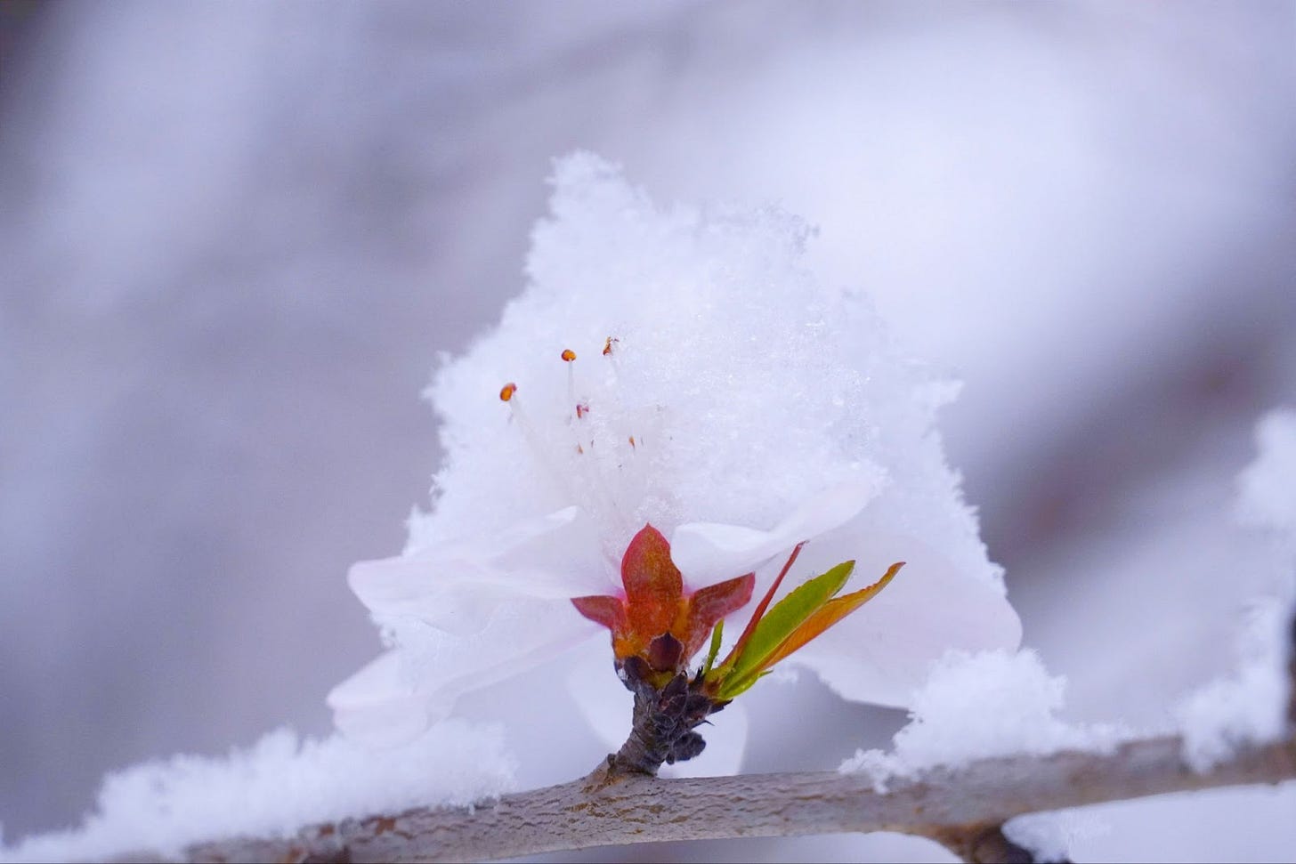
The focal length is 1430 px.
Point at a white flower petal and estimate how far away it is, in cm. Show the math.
Pixel: (449, 668)
Endpoints: (336, 721), (577, 614)
Span in pixels = √((577 − 336)² + (721 − 614)²) = 264 px
Real span ≈ 1.6 cm
Distance from the camera = focal length × real span / span in pixels = 1430 × 1.6 / 264 = 8.7 cm
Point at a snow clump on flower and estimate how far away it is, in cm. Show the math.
Pixel: (671, 449)
Endpoints: (355, 569), (951, 392)
Span in pixels = √((951 − 355)² + (569 − 392)²) = 622 px
Real span ≈ 3.8 cm
Distance from the camera = focal length × real span / span in pixels = 1430 × 3.8 / 622 = 8.7 cm
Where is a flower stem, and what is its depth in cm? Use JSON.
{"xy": [662, 723], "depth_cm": 8.6}
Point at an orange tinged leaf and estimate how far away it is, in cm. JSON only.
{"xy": [830, 616], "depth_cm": 8.1}
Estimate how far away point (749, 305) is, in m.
0.088
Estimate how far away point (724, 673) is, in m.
0.085
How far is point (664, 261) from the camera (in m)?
0.092
